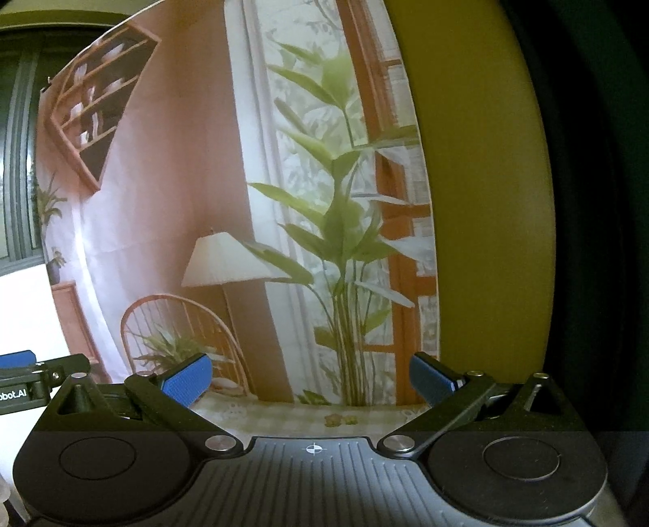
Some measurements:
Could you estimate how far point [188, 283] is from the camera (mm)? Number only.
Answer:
736
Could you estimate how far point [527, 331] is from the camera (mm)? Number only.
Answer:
585
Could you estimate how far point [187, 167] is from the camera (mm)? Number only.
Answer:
653
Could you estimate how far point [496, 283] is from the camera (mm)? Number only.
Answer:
585
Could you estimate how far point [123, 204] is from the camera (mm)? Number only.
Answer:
708
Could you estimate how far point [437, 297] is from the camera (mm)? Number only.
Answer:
628
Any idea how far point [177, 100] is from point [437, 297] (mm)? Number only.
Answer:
786
